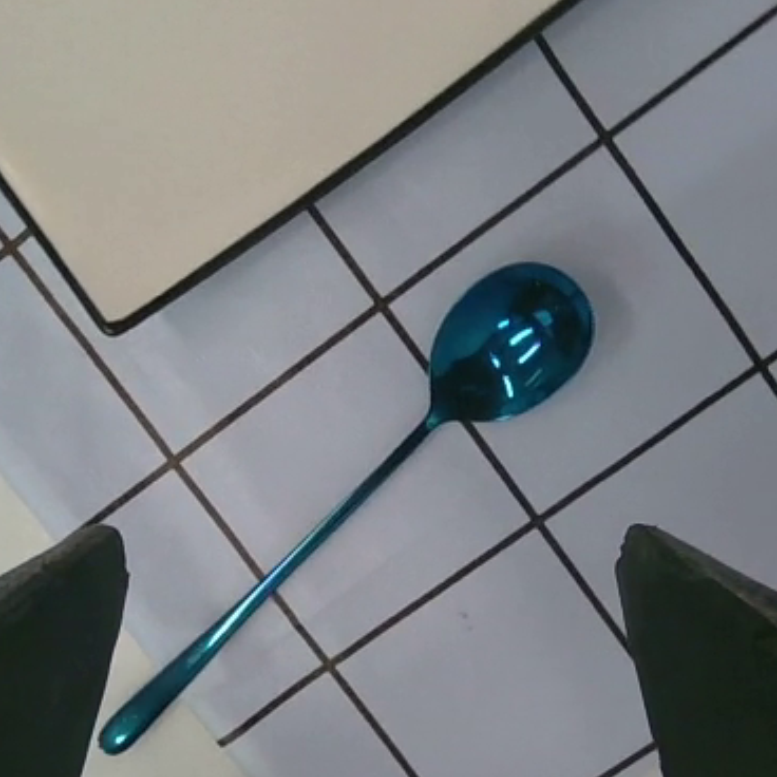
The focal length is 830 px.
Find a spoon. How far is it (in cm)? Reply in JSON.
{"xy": [516, 336], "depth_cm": 23.0}
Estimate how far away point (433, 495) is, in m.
0.26
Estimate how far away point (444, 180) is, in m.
0.25
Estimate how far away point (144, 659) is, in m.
0.27
